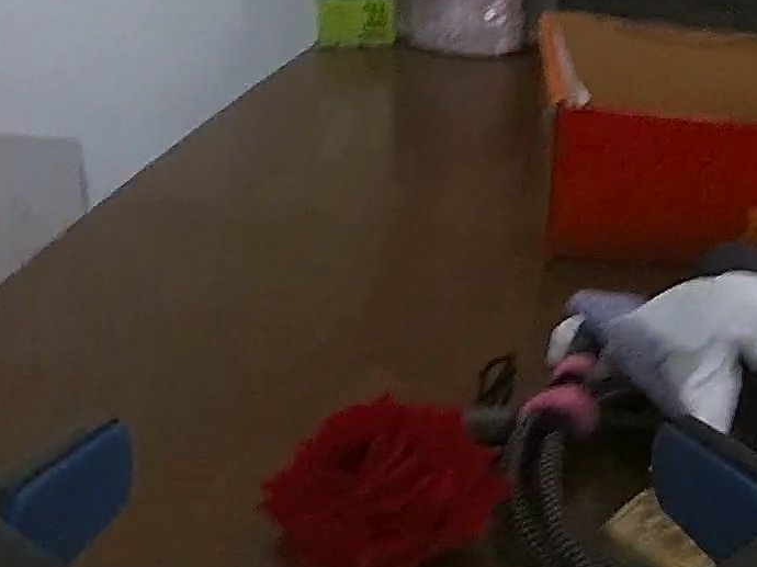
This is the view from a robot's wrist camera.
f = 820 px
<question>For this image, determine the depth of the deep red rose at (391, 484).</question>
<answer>about 187 millimeters</answer>
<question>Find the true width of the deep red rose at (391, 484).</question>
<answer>about 53 millimeters</answer>
